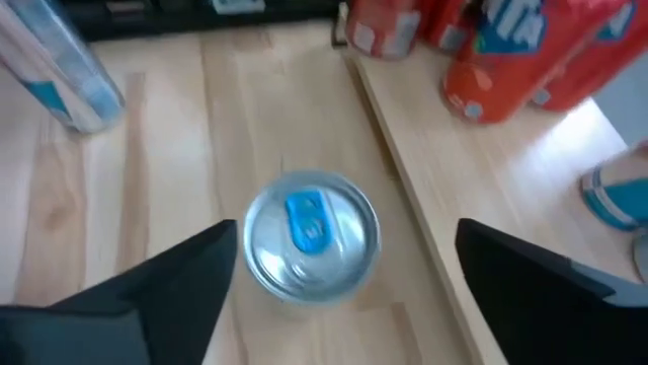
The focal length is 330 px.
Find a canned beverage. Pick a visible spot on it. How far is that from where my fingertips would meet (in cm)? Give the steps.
Where the fingertips would meet: at (353, 236), depth ≈ 10.9 cm
Canned beverage: at (311, 232), depth ≈ 12.2 cm
Forward = object depth − fingertip depth = 12.2 − 10.9 = 1.3 cm
Right of the fingertips ≈ -1.4 cm
Down from the fingertips ≈ 0.1 cm
Total distance = √(forward² + right² + down²) = √(1.3² + (-1.4)² + 0.1²) = 1.9 cm
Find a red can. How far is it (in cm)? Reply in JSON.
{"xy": [620, 45], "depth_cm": 20.7}
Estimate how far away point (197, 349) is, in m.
0.08
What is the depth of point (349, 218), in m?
0.13
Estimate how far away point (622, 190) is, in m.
0.21
